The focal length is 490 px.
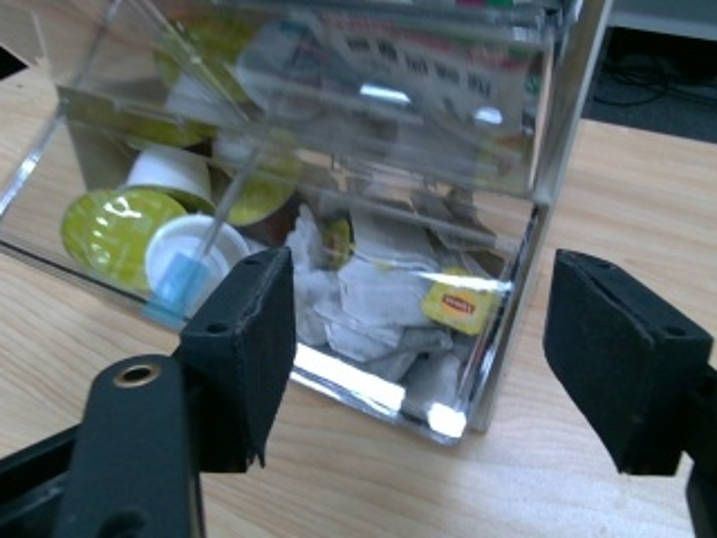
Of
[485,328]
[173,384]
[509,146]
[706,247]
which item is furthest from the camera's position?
[706,247]

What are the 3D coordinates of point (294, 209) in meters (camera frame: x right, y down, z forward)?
(-0.034, -0.032, 0.263)

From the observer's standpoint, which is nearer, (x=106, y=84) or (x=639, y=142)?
(x=106, y=84)

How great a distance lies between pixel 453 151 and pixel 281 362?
10.7 cm

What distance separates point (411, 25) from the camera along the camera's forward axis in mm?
120

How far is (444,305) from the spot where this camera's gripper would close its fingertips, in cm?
10.2

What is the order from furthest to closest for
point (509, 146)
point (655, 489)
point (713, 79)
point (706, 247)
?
1. point (713, 79)
2. point (706, 247)
3. point (655, 489)
4. point (509, 146)

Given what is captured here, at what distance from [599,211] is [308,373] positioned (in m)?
0.267

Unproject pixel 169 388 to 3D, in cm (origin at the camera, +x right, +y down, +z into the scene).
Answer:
(-2.5, 1.6, 6.6)

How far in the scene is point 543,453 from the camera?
23.8cm

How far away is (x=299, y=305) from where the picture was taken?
0.731 ft

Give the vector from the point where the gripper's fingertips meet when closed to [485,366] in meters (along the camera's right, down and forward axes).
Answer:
(0.033, 0.030, 0.069)

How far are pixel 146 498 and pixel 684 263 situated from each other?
0.358 m

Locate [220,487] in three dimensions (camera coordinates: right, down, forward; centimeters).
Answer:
(-6.7, 10.7, 24.1)

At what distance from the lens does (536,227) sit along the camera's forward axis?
0.182 m

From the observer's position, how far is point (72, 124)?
0.900ft

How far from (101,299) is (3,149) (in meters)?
0.253

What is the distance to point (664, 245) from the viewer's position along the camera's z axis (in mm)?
326

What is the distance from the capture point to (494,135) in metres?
0.149

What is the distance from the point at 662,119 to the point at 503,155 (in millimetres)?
1778

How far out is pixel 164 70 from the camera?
223 mm

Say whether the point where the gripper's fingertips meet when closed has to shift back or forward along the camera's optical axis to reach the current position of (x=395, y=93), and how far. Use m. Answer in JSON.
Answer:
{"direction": "forward", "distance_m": 0.041}

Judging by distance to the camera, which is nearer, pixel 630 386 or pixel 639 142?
pixel 630 386

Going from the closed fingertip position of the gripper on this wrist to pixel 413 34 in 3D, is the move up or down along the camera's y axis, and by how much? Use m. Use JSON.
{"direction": "up", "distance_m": 0.066}

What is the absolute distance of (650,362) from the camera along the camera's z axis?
0.070m

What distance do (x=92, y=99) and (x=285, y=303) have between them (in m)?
0.228

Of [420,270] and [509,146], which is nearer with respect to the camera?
[509,146]
